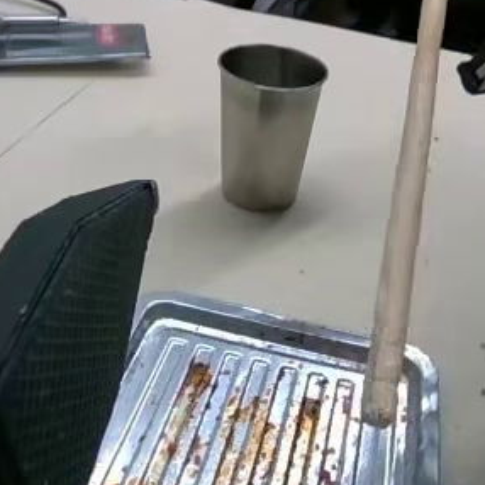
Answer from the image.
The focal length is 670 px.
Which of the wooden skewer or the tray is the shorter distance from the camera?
the wooden skewer

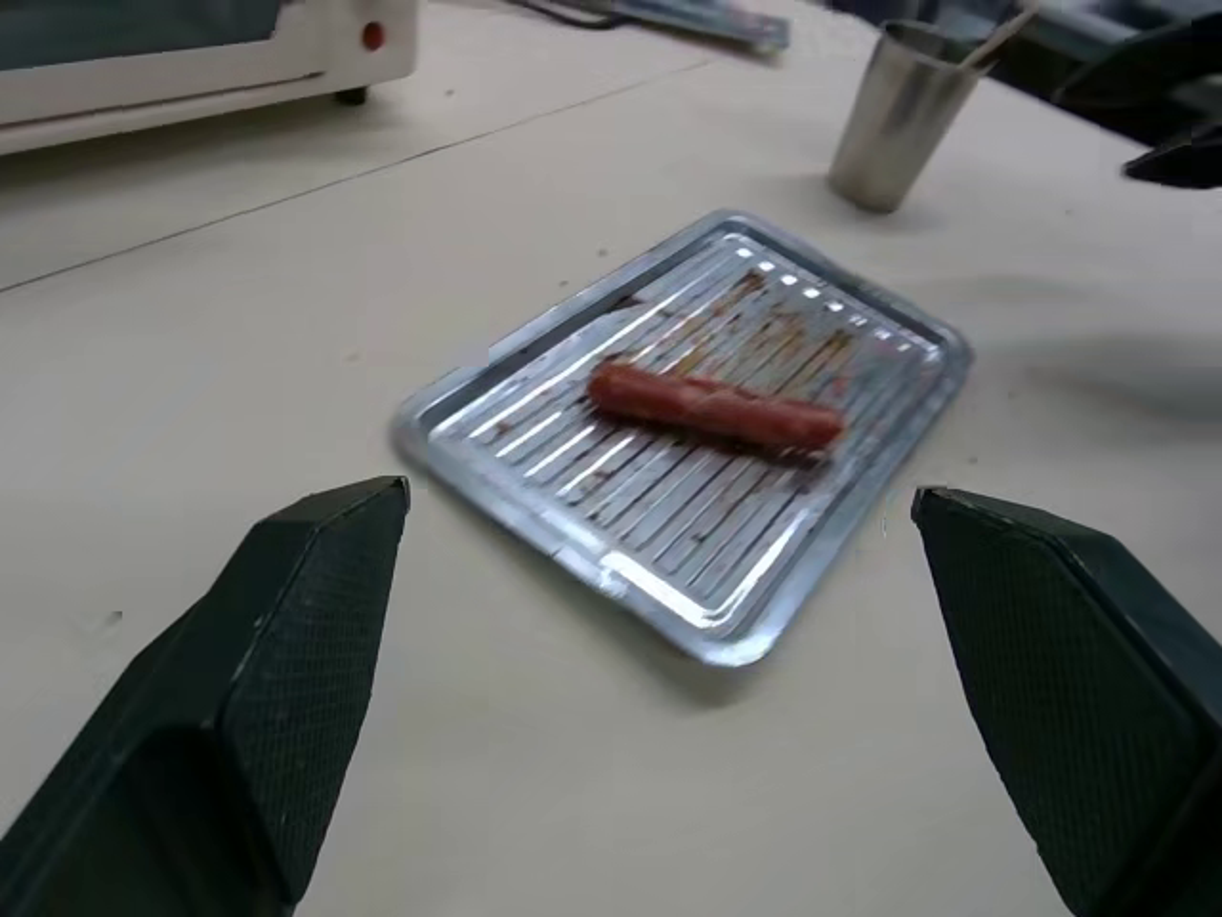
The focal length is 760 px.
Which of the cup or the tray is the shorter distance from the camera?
the tray

